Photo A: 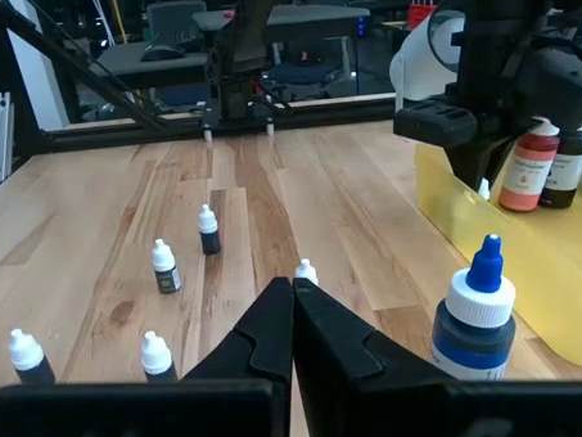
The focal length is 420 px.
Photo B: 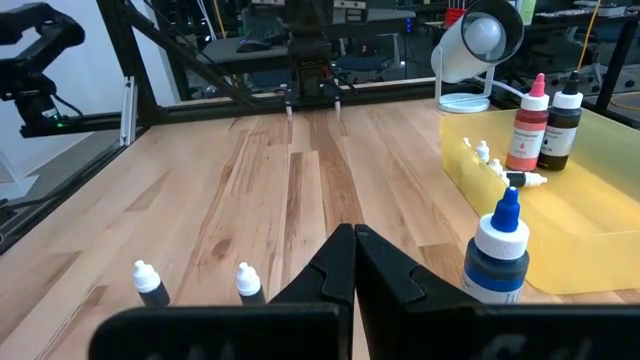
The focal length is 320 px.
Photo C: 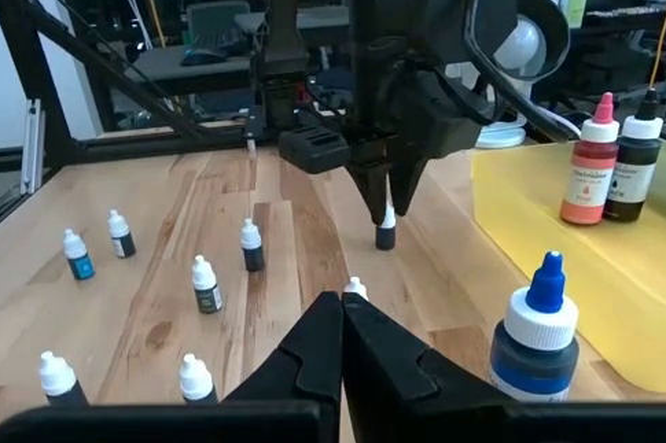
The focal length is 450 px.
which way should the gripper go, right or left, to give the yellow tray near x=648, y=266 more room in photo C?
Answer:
left
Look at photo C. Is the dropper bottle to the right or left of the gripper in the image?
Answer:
right
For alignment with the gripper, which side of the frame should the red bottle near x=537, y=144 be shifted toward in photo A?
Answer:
left
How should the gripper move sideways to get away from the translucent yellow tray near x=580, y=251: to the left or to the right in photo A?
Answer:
left
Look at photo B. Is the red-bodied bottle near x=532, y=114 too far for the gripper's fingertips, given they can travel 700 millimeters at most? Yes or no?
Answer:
No
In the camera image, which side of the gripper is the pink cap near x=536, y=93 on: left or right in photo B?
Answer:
right
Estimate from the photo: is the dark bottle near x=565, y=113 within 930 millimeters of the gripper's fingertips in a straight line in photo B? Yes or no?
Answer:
Yes
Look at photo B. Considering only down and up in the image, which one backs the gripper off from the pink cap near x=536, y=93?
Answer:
down
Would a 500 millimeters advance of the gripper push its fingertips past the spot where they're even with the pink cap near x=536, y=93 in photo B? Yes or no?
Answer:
Yes
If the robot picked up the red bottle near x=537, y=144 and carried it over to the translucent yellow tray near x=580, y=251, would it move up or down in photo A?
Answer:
down
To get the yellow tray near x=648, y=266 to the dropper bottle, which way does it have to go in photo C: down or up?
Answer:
up
